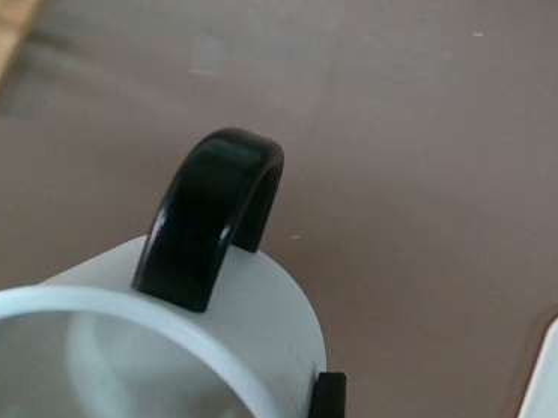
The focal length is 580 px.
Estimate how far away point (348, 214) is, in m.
0.485
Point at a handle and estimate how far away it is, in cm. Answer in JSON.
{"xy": [215, 206], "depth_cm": 11.8}
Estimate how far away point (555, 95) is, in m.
0.487
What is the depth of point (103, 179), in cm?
46.1
